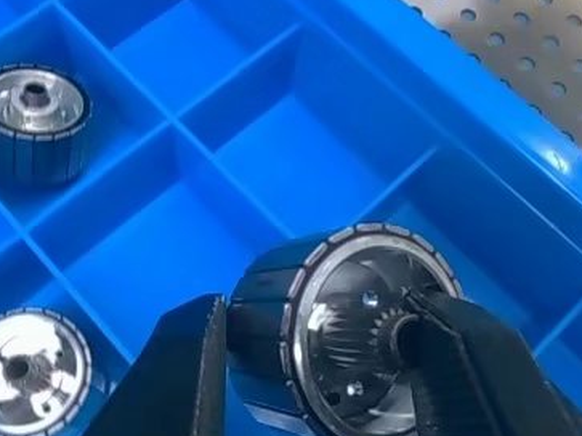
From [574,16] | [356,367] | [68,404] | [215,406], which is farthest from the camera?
[574,16]

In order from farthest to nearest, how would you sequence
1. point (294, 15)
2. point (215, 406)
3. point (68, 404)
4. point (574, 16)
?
1. point (574, 16)
2. point (294, 15)
3. point (68, 404)
4. point (215, 406)

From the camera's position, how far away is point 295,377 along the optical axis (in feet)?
0.304

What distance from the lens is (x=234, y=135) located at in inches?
8.40

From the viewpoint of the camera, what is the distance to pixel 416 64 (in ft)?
0.551

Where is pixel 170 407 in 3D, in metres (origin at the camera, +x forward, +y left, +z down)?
(0.067, 0.013, 0.021)

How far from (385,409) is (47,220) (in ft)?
0.366

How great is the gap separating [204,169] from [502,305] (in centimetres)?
9.9

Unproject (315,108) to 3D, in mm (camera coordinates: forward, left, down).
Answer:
(217, -8, -37)

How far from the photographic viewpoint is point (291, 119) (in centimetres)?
22.0

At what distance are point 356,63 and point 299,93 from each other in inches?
1.50

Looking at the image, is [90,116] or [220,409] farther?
[90,116]

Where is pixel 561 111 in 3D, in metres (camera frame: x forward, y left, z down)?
(0.253, -0.105, -0.041)

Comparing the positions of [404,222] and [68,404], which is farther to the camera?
[404,222]

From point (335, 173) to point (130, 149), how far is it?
7.0 centimetres

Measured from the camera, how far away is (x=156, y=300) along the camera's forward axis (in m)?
0.191

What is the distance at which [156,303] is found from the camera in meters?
0.191

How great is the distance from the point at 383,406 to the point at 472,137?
9.0 cm

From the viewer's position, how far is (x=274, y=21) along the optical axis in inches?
8.06

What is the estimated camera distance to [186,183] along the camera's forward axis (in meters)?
0.201

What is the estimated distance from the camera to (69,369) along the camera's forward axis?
0.520 ft

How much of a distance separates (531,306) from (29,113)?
0.522ft
